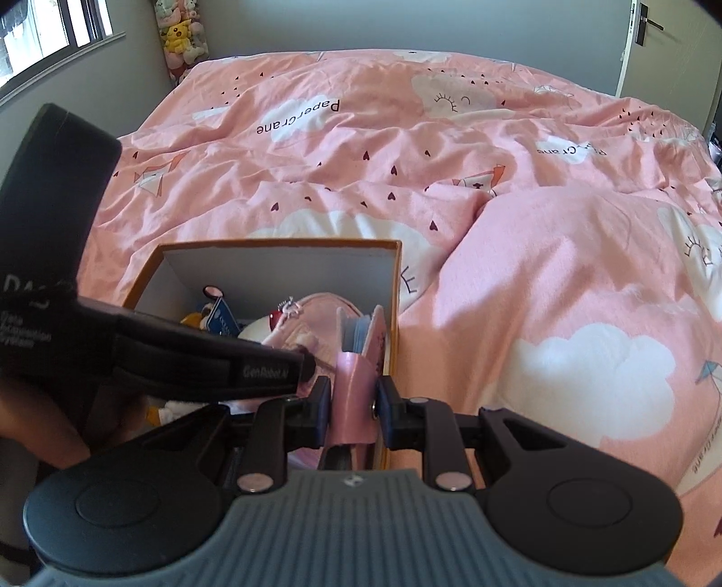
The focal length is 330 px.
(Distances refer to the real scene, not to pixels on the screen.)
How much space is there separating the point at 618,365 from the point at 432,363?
0.158m

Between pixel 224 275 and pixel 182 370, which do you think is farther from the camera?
pixel 224 275

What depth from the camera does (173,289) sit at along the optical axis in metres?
0.294

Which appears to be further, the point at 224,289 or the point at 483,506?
the point at 224,289

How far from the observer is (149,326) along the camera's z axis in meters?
0.082

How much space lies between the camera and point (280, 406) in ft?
0.303

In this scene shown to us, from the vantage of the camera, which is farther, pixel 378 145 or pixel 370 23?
pixel 370 23

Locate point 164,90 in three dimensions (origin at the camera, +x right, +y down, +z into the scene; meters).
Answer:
(-1.107, -1.249, 1.456)

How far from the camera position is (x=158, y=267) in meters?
0.269

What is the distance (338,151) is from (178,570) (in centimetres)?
51.7

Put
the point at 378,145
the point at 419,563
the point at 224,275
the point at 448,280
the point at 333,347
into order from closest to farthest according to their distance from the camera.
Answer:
the point at 419,563, the point at 333,347, the point at 224,275, the point at 448,280, the point at 378,145

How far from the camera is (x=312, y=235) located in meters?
0.371

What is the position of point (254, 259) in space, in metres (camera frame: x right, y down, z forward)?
(-0.082, -0.037, 0.270)

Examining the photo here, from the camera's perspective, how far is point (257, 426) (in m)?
0.079

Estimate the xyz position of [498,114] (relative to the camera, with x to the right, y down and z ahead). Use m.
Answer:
(0.310, -0.406, 0.596)

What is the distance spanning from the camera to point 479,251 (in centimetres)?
31.1

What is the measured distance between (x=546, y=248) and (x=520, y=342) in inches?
3.56

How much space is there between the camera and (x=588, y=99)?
2.110ft

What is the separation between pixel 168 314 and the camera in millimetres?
287

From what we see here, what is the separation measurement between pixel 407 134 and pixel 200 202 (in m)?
0.329

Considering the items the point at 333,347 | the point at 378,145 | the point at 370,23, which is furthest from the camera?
the point at 370,23

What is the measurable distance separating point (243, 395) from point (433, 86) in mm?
737
